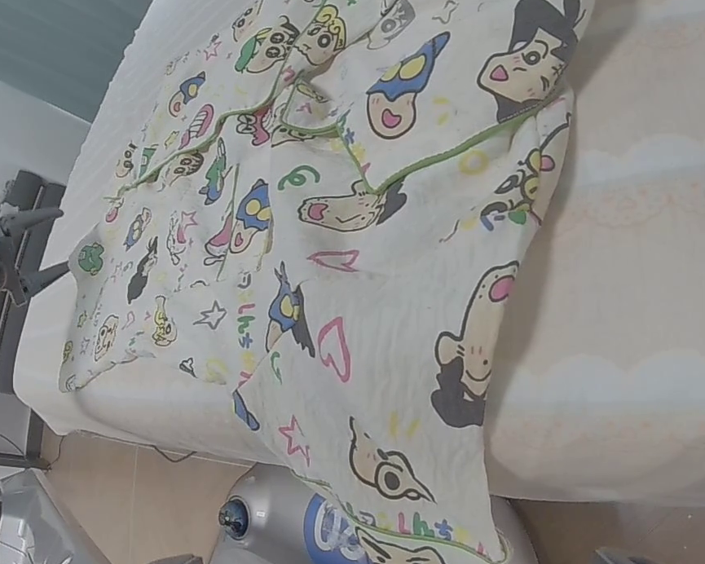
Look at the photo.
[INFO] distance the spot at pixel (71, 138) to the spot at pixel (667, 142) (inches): 111
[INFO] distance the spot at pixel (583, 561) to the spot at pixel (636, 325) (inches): 18
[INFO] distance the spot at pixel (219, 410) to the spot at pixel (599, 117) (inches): 10
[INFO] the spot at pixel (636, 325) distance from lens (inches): 4
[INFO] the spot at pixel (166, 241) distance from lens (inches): 14
